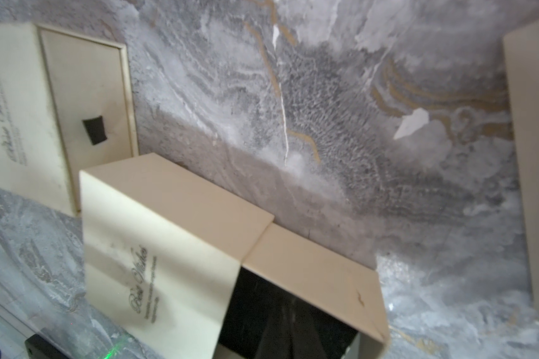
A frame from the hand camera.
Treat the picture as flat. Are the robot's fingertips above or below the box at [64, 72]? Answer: Below
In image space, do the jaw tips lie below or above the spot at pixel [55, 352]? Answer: Above
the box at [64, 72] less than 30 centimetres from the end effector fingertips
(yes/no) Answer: Yes
